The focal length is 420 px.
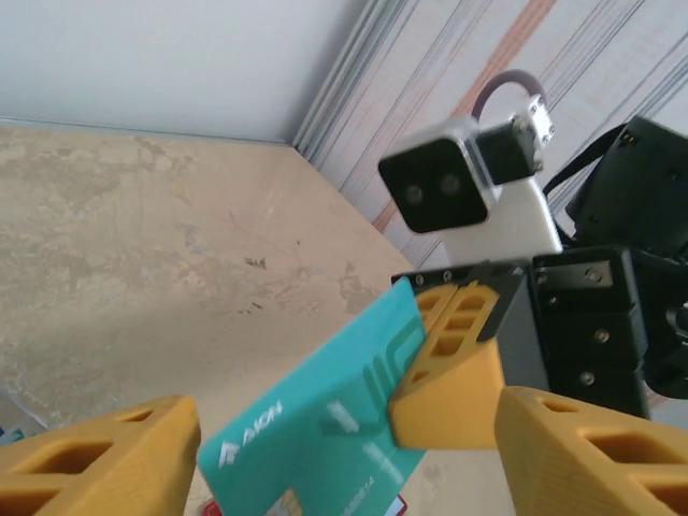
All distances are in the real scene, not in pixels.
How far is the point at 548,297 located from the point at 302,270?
16.62 inches

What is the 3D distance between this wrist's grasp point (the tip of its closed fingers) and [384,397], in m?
0.035

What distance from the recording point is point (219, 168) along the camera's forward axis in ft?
2.160

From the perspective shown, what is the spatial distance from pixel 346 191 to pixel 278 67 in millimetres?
280

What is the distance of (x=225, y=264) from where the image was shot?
1.631 feet

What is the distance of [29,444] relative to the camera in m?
0.070

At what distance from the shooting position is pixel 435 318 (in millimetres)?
154

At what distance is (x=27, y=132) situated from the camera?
1.598ft

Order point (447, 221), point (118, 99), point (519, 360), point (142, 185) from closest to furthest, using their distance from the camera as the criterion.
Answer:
point (519, 360), point (447, 221), point (142, 185), point (118, 99)

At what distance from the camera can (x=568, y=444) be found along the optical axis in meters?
0.066

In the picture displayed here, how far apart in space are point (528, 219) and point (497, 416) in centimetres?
11.0

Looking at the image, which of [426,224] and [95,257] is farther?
[95,257]

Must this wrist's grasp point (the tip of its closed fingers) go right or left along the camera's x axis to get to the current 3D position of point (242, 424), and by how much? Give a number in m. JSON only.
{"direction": "left", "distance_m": 0.022}

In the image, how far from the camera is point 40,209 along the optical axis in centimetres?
41.6

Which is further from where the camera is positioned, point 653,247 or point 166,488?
point 653,247

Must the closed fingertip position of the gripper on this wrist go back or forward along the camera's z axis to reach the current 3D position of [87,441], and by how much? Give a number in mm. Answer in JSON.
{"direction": "back", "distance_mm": 23}

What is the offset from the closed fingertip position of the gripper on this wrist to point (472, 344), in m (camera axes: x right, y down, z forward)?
(0.041, -0.006, 0.037)

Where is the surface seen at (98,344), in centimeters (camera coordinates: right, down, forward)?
(-20.0, 7.4, 34.4)

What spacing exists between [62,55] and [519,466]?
692 mm

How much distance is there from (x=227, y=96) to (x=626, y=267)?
764 mm

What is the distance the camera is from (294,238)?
619 millimetres

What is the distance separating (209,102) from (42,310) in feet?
1.754

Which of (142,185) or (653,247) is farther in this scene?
(142,185)

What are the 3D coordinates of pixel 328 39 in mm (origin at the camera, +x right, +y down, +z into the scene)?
(-23, -438, 845)

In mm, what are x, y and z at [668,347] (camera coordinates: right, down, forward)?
(176, 49, 221)

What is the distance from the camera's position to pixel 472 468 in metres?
0.460

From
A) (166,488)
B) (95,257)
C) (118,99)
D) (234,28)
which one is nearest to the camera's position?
(166,488)
